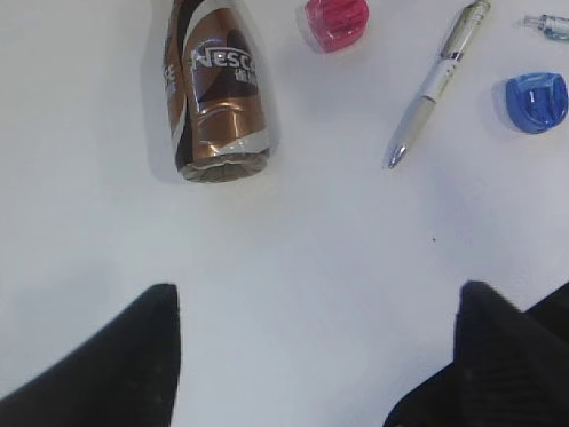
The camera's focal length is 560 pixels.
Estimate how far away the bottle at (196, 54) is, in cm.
34.0
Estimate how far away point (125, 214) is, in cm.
37.0
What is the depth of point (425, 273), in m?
0.371
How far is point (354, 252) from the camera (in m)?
0.371
